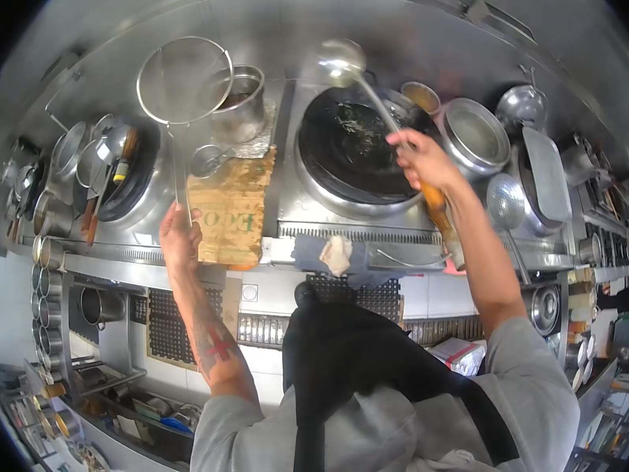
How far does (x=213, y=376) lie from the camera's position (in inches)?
13.70

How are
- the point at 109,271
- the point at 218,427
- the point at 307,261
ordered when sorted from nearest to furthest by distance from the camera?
1. the point at 218,427
2. the point at 307,261
3. the point at 109,271

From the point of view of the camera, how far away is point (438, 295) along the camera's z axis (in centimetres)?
143.1

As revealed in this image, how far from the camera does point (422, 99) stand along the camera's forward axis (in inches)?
31.64

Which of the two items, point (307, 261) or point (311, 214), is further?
point (311, 214)

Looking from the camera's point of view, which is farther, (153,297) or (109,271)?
(153,297)

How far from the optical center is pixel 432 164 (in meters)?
0.33

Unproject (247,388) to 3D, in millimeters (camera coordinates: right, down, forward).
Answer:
(-129, 280, 369)

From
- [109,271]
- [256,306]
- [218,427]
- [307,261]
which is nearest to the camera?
[218,427]

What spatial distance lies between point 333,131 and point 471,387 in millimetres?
735

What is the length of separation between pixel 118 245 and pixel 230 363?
779 mm

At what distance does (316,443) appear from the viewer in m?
0.17

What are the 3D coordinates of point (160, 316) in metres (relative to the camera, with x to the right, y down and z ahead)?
(-1.134, 0.571, 1.430)

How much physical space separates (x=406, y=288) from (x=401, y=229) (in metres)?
0.75

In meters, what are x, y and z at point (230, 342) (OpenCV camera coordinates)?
(-0.158, 0.195, 0.395)

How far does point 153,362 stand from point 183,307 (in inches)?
62.12

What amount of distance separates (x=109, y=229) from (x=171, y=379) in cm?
119.5

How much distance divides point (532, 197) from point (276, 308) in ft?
5.00

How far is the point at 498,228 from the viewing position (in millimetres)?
752

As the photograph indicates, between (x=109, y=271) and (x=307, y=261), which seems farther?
(x=109, y=271)

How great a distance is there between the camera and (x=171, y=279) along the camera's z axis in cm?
35.9

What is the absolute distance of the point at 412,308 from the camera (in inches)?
56.75

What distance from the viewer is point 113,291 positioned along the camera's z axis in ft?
3.96
